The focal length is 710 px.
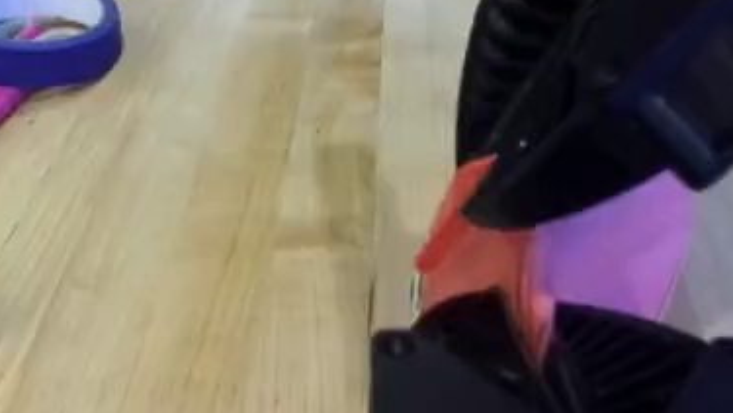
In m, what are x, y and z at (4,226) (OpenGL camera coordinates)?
(-0.173, -0.010, -0.339)

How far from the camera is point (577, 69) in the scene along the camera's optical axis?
0.14 metres

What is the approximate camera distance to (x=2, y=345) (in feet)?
0.95

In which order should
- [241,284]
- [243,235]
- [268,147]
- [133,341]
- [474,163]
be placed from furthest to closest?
1. [268,147]
2. [243,235]
3. [241,284]
4. [133,341]
5. [474,163]

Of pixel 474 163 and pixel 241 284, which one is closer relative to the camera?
pixel 474 163

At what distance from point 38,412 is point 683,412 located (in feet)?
0.76

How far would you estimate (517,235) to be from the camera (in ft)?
0.61

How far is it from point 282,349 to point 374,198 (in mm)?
97

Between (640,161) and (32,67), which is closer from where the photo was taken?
(640,161)

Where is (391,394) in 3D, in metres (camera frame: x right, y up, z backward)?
(0.005, -0.037, -0.139)

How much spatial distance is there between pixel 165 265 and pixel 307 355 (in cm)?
8.3

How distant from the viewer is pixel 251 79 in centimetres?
42.8

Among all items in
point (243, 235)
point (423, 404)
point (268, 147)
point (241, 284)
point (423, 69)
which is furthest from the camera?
point (423, 69)

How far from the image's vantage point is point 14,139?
1.271ft

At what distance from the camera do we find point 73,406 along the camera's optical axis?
0.27m

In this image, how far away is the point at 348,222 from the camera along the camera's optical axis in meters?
0.34

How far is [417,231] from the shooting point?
33.4 centimetres

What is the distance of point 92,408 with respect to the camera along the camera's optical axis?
26.7 cm

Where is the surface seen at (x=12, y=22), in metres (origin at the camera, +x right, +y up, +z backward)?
(-0.224, 0.116, -0.454)

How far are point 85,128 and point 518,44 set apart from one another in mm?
284

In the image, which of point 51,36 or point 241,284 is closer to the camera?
point 241,284

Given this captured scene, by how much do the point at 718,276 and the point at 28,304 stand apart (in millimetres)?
301

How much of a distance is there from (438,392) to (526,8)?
10.4 cm
